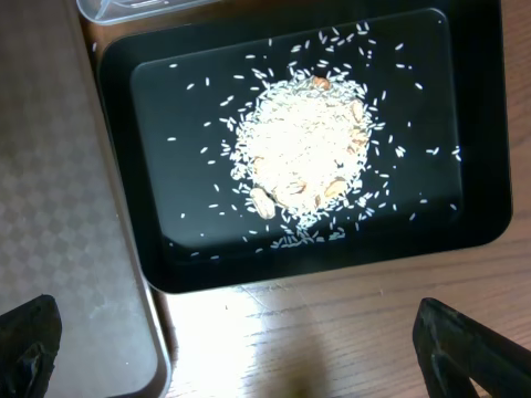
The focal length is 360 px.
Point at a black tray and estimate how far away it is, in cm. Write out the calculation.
Pixel: (448, 31)
Endpoints: (120, 168), (505, 107)
Span in the image = sqrt((505 - 120)^2 + (168 - 107)^2) = 390 px
True span ≈ 27.7 cm
Distance = focal length * true span / span in the image = 360 * 27.7 / 390 = 25.6 cm
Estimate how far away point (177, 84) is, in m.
0.281
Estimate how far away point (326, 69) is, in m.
0.276
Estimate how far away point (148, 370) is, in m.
0.321
